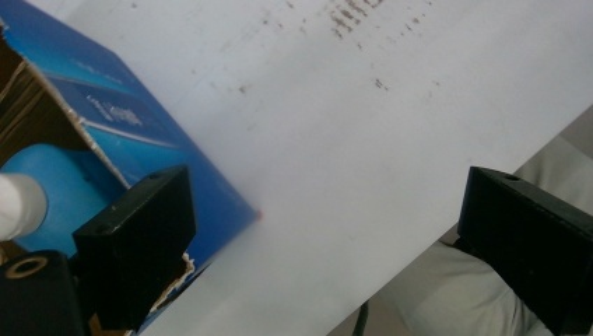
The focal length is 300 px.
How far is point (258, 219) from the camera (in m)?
0.32
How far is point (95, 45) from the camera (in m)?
0.29
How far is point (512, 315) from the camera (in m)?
0.43
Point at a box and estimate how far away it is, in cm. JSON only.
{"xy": [132, 132], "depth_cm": 21.7}
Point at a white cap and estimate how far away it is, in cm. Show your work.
Location: (17, 203)
Edge pixels: (23, 174), (23, 234)
Span in the image = 234 - 174 = 60 px
True span ≈ 3.0 cm
Depth = focal length × true span / span in the image = 300 × 3.0 / 60 = 15.0 cm
